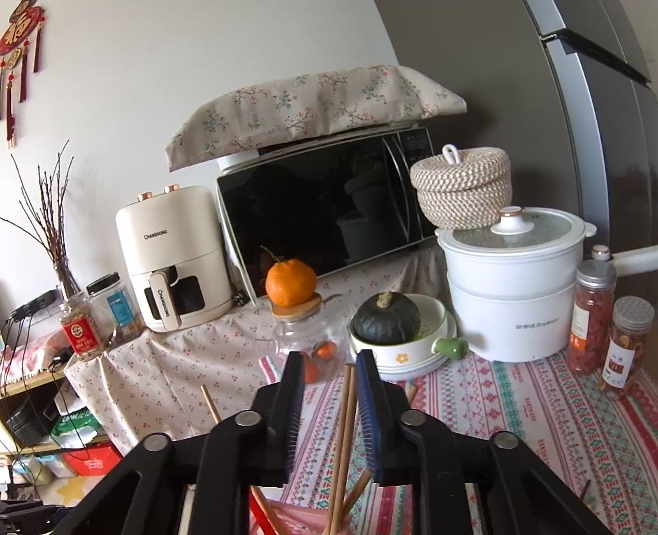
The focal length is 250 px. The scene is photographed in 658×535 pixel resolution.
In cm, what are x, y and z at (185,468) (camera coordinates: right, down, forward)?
(-3.9, 5.2, 6.1)

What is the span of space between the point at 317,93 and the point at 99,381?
788 mm

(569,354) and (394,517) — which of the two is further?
(569,354)

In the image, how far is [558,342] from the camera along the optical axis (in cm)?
33.1

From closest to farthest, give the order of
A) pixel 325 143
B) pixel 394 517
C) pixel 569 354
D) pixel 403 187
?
pixel 394 517 → pixel 569 354 → pixel 325 143 → pixel 403 187

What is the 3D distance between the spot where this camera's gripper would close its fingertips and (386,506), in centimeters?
23.9

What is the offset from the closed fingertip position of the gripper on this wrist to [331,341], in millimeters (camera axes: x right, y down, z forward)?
(3, 81, 404)

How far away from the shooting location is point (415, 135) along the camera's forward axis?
587mm

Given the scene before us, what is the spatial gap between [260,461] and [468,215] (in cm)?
43.7

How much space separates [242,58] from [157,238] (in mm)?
640

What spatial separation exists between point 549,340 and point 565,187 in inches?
14.44

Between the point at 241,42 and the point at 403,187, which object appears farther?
the point at 241,42

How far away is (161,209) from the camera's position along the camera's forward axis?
535 mm

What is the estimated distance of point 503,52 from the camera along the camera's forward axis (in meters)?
0.45

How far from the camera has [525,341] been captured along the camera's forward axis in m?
0.34

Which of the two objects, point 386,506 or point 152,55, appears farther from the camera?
point 152,55

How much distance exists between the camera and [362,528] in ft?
0.72

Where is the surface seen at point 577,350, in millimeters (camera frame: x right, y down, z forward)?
(337, 101, 293)

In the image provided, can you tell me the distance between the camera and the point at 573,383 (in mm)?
287

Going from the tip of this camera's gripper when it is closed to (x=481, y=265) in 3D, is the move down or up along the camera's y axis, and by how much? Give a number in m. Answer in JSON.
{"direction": "up", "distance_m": 0.050}

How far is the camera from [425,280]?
2.353 feet

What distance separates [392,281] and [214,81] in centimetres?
78.6

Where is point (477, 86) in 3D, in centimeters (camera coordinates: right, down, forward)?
(37.5, -48.3, 58.0)

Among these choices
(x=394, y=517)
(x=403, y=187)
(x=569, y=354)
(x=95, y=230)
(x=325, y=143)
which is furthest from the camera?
(x=95, y=230)

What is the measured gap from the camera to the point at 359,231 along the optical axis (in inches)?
24.12

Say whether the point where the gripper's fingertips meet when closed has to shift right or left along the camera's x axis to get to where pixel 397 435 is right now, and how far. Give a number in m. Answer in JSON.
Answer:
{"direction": "right", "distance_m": 0.018}

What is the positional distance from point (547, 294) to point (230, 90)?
929mm
